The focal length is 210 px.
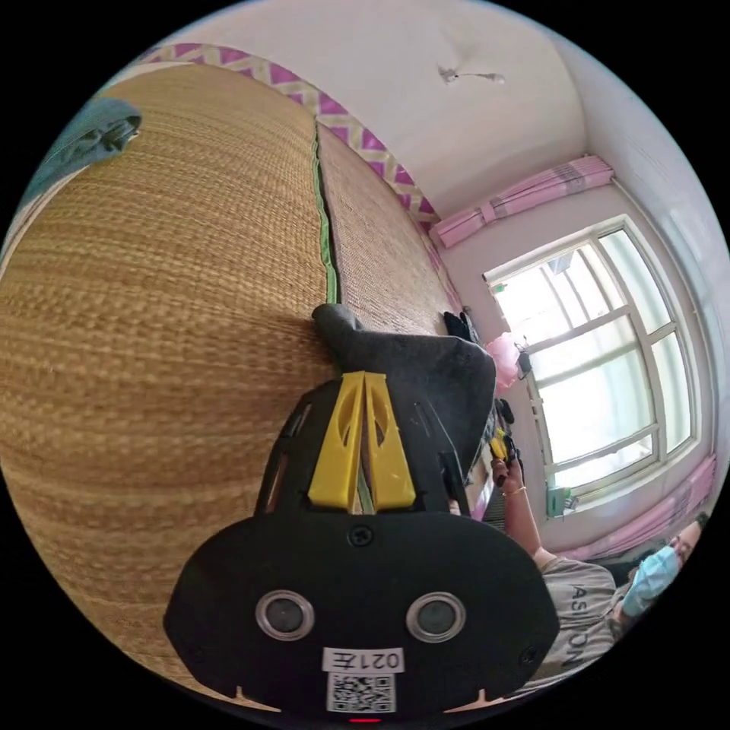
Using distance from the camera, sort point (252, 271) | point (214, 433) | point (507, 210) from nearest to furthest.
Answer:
point (214, 433)
point (252, 271)
point (507, 210)

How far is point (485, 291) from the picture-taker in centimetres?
225.6

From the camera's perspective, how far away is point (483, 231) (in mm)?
2216

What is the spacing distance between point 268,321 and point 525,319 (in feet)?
9.380

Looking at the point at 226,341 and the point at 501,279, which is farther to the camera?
the point at 501,279

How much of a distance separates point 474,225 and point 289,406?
123.04 inches

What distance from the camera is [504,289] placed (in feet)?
7.417

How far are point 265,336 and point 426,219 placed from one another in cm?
322.9

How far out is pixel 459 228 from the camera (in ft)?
7.356

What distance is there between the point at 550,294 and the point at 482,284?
911mm

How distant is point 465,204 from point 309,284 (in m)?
3.264

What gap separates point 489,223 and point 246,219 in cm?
314.7

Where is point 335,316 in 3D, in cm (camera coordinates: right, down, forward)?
(-3.7, -6.4, 24.6)

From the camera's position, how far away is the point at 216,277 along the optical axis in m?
0.172

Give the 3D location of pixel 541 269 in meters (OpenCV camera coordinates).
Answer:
(2.226, -1.288, 1.994)

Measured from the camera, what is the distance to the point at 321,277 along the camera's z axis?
0.315m

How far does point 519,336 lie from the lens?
2177mm

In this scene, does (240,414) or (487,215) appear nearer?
(240,414)

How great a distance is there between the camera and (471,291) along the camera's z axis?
234.5 centimetres

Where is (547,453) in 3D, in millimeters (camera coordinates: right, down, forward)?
(2037, 932, 1783)

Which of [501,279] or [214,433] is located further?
[501,279]

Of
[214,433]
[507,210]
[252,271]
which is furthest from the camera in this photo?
[507,210]

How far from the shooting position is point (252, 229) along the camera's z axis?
0.226 meters
